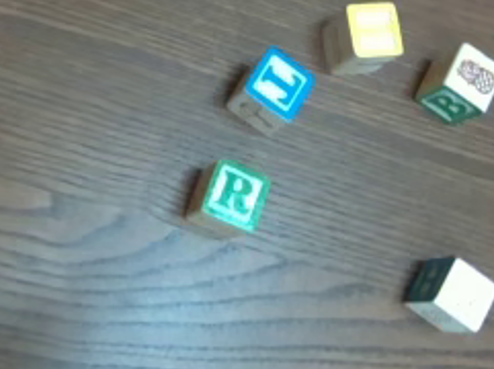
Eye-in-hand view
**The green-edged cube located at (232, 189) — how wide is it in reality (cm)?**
3.5 cm

